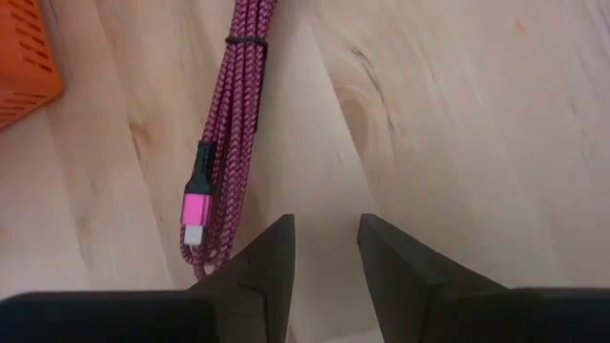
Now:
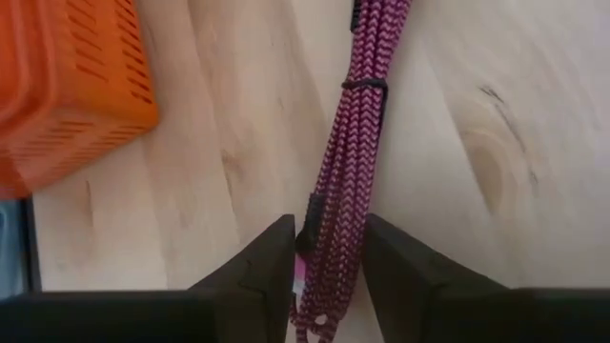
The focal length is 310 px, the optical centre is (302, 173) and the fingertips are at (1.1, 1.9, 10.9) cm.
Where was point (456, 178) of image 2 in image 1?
[332, 128]
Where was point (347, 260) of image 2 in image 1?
[236, 196]
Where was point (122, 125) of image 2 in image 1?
[17, 92]
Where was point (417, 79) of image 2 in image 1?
[301, 44]
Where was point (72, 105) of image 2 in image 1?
out of view
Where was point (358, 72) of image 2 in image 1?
[242, 29]
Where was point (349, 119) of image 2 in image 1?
[234, 72]
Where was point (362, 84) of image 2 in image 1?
[246, 40]
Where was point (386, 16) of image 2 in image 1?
out of view
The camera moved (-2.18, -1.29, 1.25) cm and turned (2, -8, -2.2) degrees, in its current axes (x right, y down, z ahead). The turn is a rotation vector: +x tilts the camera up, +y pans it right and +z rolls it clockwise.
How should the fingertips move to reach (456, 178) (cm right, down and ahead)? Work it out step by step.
Same point in image 1: (332, 128)
Lens distortion: small
Without the rotation = (332, 128) rotated by (-2, 8, 2.2) degrees = (378, 140)
Disparity in x = 378 - 456 = -78 px
Pixels from centre = 378 - 302 = 76 px
Depth = (focal length * move right - pixels from centre * move ahead) / disparity = (310 * (-2.18) - 76 * 1.25) / (-78) = (-675.8 - 95) / (-78) = -770.8 / (-78) = 9.9 cm
Right of the camera = (x - centre x) * depth / focal length = (456 - 302) * 9.9 / 310 = 4.9 cm
Down from the camera = (y - centre y) * depth / focal length = (178 - 173) * 9.9 / 310 = 0.2 cm
From the fingertips = (right, down, depth) - fingertips = (4.9, 0.2, 9.9) - (1.1, 1.9, 10.9) = (3.8, -1.7, -1.0) cm
Would the fingertips close on that exact spot? no
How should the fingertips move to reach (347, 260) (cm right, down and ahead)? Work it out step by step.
Same point in image 1: (236, 196)
Lens distortion: small
Without the rotation = (236, 196) rotated by (-2, 8, 2.2) degrees = (279, 205)
Disparity in x = 279 - 347 = -68 px
Pixels from centre = 279 - 302 = -23 px
Depth = (focal length * move right - pixels from centre * move ahead) / disparity = (310 * (-2.18) - (-23) * 1.25) / (-68) = (-675.8 - (-28.75)) / (-68) = -647.05 / (-68) = 9.5 cm
Right of the camera = (x - centre x) * depth / focal length = (347 - 302) * 9.5 / 310 = 1.4 cm
Down from the camera = (y - centre y) * depth / focal length = (260 - 173) * 9.5 / 310 = 2.7 cm
From the fingertips = (right, down, depth) - fingertips = (1.4, 2.7, 9.5) - (1.1, 1.9, 10.9) = (0.3, 0.8, -1.4) cm
Would the fingertips close on that exact spot? yes
